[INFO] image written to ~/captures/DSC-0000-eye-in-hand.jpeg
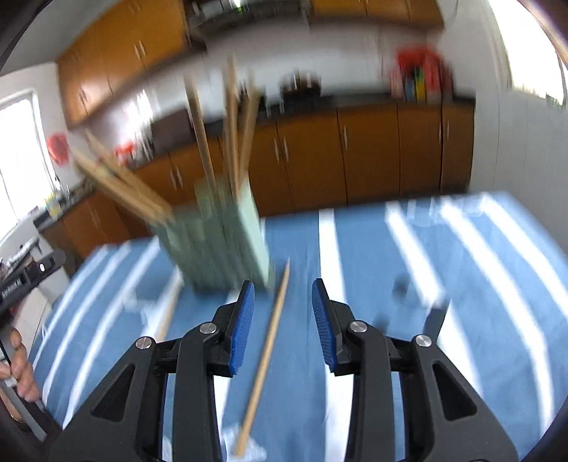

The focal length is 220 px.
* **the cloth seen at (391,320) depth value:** 22.0cm.
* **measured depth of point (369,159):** 131.4cm.
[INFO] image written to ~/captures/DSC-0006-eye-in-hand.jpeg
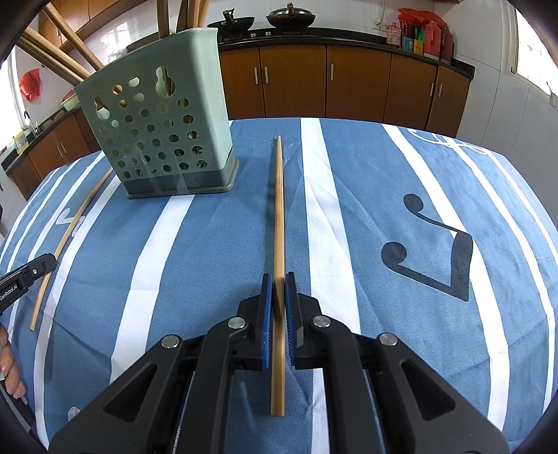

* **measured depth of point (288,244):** 15.1cm.
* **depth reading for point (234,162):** 20.8cm.
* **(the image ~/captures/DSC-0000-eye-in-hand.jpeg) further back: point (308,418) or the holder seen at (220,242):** The holder seen at (220,242).
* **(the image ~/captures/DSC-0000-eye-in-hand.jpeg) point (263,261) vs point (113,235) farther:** Point (113,235).
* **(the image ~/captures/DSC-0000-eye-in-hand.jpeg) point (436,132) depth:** 114.7cm.
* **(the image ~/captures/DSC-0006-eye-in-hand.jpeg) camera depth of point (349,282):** 12.9cm.
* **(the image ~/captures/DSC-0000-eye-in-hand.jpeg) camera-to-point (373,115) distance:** 115.0cm.
